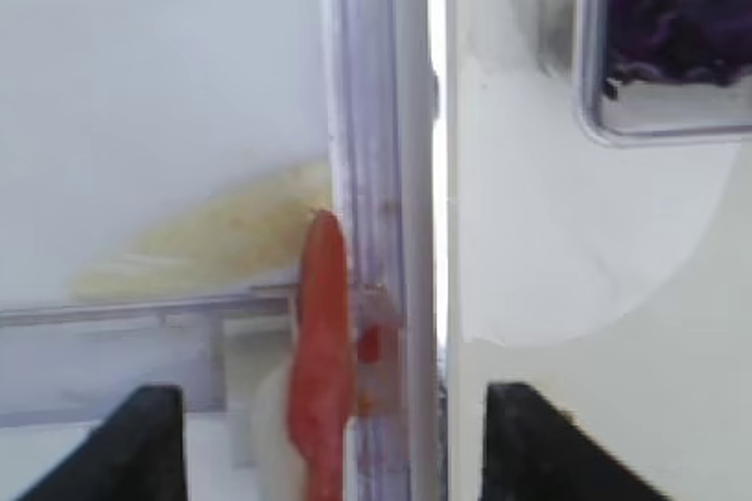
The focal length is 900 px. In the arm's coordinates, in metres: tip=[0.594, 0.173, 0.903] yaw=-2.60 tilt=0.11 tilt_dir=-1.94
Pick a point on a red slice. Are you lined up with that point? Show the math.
Red slice: pixel (321, 393)
Going straight down, the gripper lands at: (292, 231)
Offset right in the picture ≈ 0.004 m
Offset up in the picture ≈ -0.028 m
Picture right, in the arm's axes = (cos(yaw), sin(yaw)) = (cos(-2.60), sin(-2.60)) = (-0.857, -0.516)
Picture up, in the arm's axes = (-sin(yaw), cos(yaw)) = (0.516, -0.857)
Move = offset right × picture right + offset up × picture up = 0.004 × (-0.857, -0.516) + (-0.028) × (0.516, -0.857) = (-0.018, 0.022) m
New position = tip + move = (0.594, 0.173) + (-0.018, 0.022) = (0.576, 0.195) m
Length of the move = √((-0.018)² + 0.022²) = 0.028 m
Lined up (within 0.02 m)? 0.028 ≥ 0.02, so no
